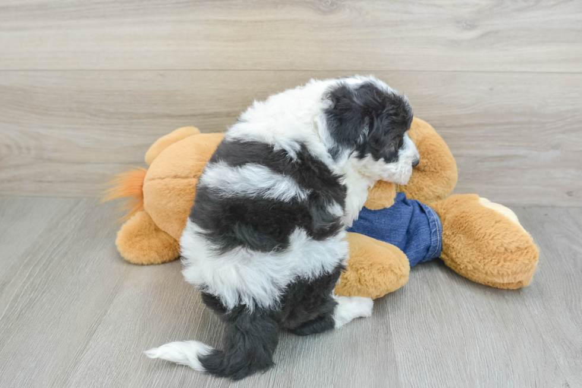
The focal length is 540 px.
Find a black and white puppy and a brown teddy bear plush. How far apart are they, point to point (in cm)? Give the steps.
Black and white puppy: pixel (288, 216), depth ≈ 47.8 cm
Brown teddy bear plush: pixel (372, 249), depth ≈ 57.7 cm
Offset across the image ≈ 9.6 cm
Depth offset = 57.7 - 47.8 = 9.9 cm
Distance = √(offset across the image² + depth offset²) = √(9.6² + 9.9²) = 13.8 cm
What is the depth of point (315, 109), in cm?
50.3
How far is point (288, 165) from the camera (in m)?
0.481
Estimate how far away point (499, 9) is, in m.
0.649
